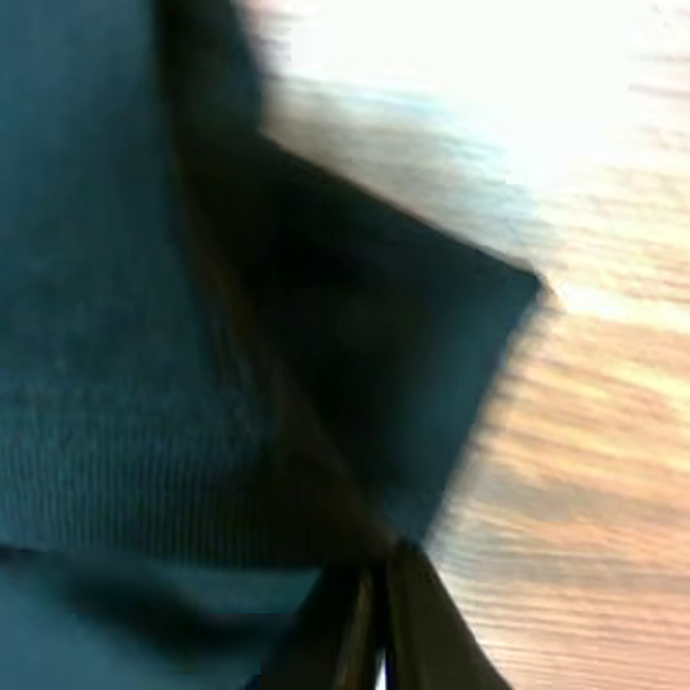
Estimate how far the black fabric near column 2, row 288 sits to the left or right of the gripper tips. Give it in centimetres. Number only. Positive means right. -9.0
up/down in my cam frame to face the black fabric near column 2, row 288 up
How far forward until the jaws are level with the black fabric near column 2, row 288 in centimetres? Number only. 6.7
